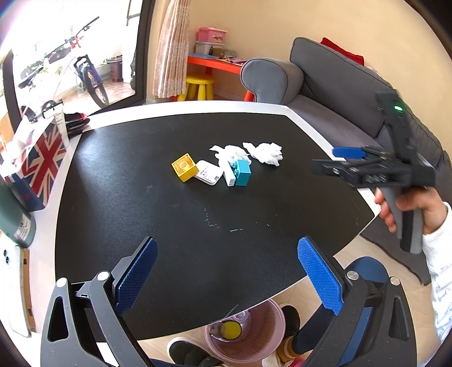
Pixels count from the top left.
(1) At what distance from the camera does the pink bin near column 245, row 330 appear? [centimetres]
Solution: 46.6 cm
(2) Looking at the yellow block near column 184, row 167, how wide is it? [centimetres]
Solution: 3.3 cm
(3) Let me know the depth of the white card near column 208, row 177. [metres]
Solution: 0.280 m
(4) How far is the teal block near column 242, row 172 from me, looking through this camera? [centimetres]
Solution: 26.9 cm
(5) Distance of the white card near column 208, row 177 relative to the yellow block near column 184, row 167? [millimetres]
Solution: 43 mm
